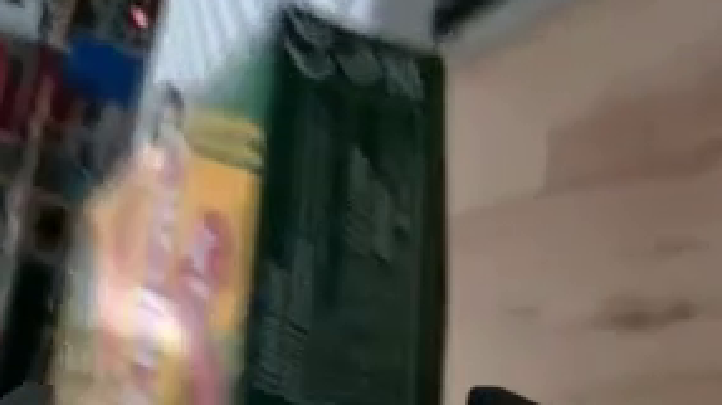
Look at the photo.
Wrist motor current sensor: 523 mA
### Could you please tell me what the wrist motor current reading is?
The wrist motor current reads 523 mA.

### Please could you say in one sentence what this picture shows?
It shows a blurry close view of a dark green and yellow package-like object beside a pale, wood-like surface.

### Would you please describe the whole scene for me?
A package-like object with a dark green face and a shiny yellow, printed face fills the middle and left of the view. To its right is a pale surface that looks like wood, with darker brown patches. Behind it on the left is a blurry jumble of dark, red and blue shapes, with something white and ridged near the top.

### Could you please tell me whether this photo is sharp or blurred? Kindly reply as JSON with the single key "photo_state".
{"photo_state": "blurred"}

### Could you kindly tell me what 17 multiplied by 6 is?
17 multiplied by 6 is 102.

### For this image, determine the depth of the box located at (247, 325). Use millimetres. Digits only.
92

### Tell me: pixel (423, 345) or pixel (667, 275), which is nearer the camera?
pixel (423, 345)

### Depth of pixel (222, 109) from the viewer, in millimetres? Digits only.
112

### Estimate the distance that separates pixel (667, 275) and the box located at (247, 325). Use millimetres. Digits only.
201

